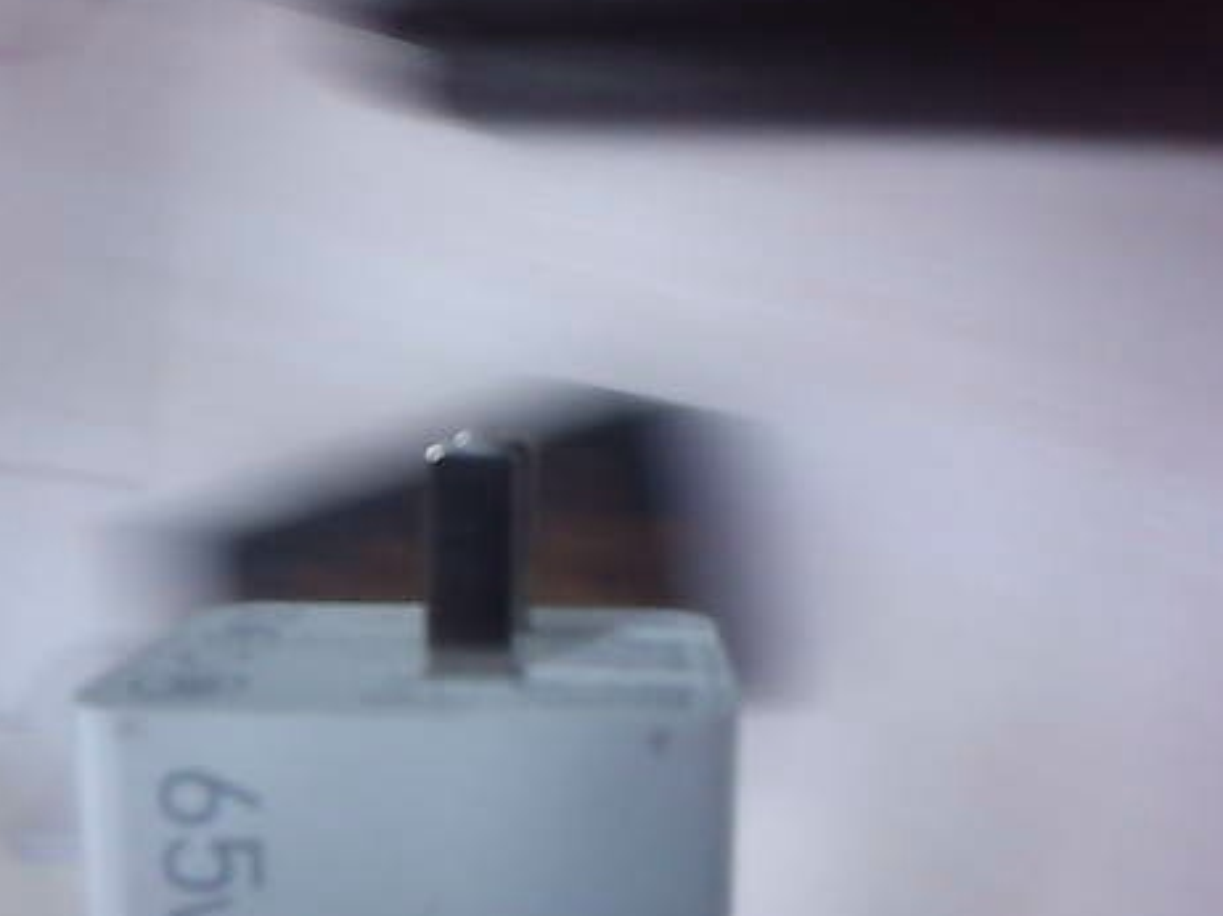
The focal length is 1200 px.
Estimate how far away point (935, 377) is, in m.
0.263
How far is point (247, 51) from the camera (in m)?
0.435
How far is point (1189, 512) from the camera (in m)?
0.230
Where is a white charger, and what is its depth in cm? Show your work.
Location: (408, 845)
Edges: (86, 823), (729, 823)
Size in pixels = 729 − 86 = 643 px
Physical size ≈ 4.2 cm
Depth = focal length × physical size / size in pixels = 1200 × 4.2 / 643 = 7.8 cm
